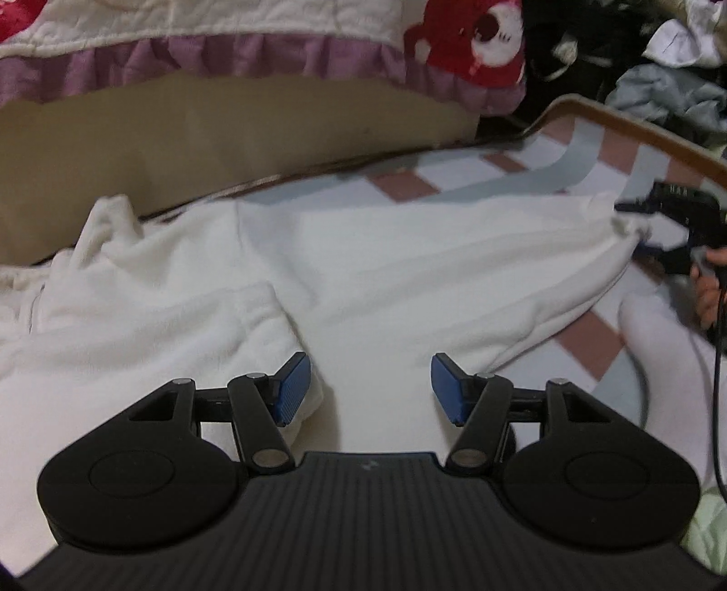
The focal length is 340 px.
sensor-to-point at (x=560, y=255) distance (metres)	0.306
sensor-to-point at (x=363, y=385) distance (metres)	0.187
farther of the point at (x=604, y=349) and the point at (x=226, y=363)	point at (x=604, y=349)
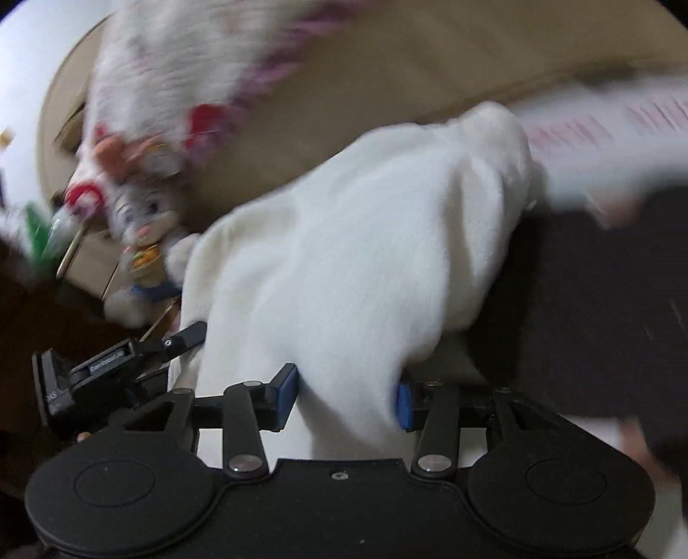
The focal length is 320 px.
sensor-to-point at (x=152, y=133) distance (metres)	0.540
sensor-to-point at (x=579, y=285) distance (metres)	0.179
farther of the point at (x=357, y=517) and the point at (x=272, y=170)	point at (x=272, y=170)
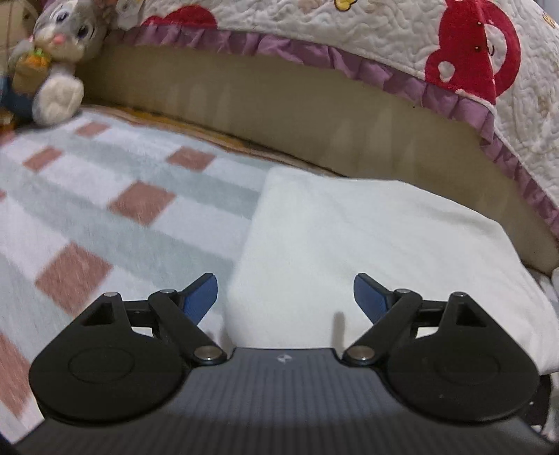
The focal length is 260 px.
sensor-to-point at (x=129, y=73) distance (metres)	0.474
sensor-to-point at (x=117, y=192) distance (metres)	0.300
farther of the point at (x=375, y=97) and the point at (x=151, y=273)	point at (x=375, y=97)
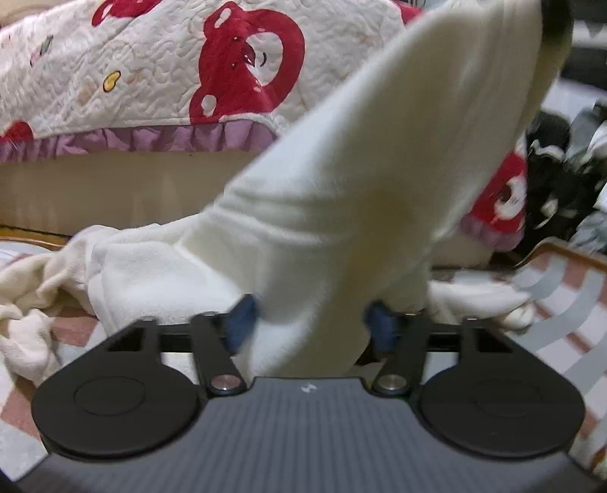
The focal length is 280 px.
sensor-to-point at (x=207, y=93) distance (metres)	0.403
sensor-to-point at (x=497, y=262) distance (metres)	0.669
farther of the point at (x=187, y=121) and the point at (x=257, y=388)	point at (x=187, y=121)
